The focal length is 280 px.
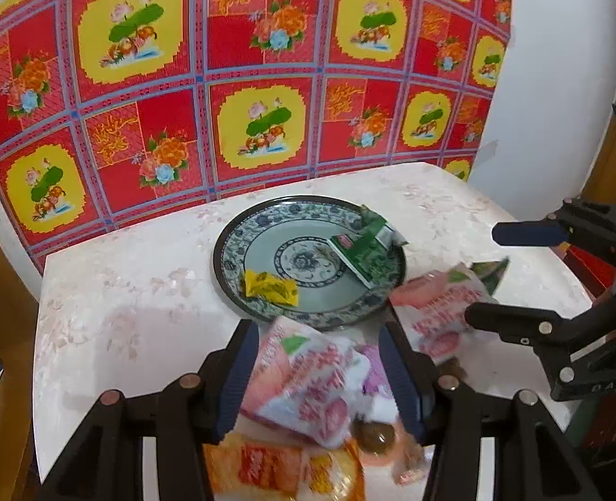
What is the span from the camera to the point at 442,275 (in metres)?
0.196

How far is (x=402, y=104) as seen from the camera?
0.389 meters

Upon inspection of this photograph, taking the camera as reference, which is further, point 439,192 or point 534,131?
point 534,131

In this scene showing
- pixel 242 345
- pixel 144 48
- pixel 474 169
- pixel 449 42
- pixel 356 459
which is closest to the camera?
pixel 242 345

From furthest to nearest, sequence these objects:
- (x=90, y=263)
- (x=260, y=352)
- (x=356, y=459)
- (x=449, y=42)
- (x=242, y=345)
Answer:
(x=449, y=42)
(x=90, y=263)
(x=260, y=352)
(x=356, y=459)
(x=242, y=345)

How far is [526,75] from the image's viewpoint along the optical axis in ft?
1.444

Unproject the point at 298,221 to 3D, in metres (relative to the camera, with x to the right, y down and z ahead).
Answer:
(-0.010, -0.032, 0.310)

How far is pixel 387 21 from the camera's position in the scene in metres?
0.278

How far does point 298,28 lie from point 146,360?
0.368 m

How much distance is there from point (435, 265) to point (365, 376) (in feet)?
0.517

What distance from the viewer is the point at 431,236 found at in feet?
1.013

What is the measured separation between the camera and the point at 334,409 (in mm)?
147

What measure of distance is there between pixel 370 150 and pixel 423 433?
1.399 feet

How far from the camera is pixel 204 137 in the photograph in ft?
0.987

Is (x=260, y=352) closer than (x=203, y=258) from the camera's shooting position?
Yes

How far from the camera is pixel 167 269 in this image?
0.254 m

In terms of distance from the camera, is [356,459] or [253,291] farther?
[253,291]

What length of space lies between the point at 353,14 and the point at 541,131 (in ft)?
2.715

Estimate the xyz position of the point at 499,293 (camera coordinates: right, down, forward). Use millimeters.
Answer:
(203, 45, 247)

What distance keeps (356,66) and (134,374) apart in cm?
41.9

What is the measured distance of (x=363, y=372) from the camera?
0.170 metres

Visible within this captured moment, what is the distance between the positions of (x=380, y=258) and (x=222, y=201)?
0.205 m

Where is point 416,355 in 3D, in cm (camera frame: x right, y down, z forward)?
(3.8, 3.7, 8.9)
